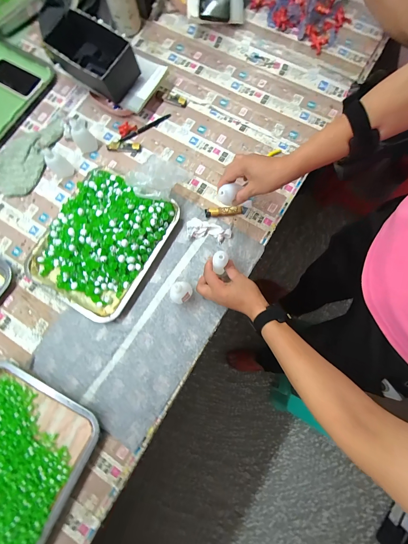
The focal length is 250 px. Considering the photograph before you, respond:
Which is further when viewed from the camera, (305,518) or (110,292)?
(305,518)

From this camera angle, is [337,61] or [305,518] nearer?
[337,61]

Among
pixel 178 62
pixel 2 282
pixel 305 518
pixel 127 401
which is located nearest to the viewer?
pixel 127 401

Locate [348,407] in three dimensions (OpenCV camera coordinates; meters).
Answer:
(0.167, 0.156, 0.283)

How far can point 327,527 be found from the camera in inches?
39.17

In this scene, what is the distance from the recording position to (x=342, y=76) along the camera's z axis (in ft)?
1.90

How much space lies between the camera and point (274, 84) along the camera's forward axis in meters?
0.60

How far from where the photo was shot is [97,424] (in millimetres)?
454

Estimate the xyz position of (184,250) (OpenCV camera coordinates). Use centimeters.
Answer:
(-4.1, -4.7, 53.0)

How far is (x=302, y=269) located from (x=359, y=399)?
958 millimetres

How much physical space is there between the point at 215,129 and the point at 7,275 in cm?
57.6

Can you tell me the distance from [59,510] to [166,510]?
86.1cm

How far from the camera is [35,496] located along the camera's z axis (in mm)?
433

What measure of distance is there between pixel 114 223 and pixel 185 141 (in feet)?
0.90

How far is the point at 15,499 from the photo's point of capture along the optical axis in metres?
0.43

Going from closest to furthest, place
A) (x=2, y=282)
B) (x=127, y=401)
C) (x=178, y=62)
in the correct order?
(x=127, y=401), (x=2, y=282), (x=178, y=62)

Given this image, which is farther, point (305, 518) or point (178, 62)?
point (305, 518)

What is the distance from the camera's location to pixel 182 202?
55.8 cm

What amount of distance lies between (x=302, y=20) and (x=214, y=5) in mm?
212

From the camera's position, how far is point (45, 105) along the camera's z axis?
62.0 centimetres

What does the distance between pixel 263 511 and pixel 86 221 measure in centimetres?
130.4

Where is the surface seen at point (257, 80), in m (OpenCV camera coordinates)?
(0.132, -0.473, 0.608)

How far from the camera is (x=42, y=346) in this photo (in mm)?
503
